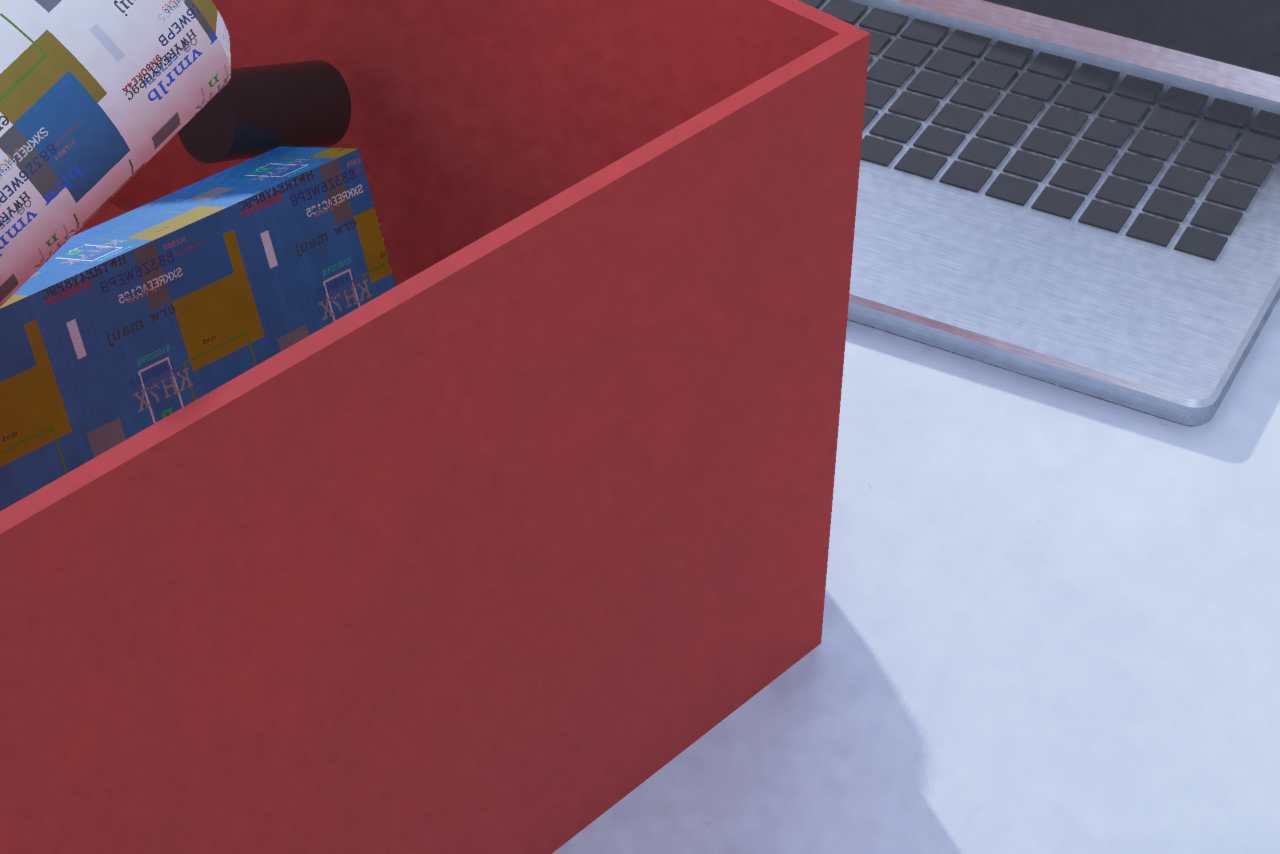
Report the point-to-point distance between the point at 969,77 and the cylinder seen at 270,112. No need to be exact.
~15 inches

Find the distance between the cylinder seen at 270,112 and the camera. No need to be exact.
~30 inches

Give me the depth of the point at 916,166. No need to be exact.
~39 inches

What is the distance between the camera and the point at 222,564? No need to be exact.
~22 inches

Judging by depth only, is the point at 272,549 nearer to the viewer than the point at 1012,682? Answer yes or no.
Yes

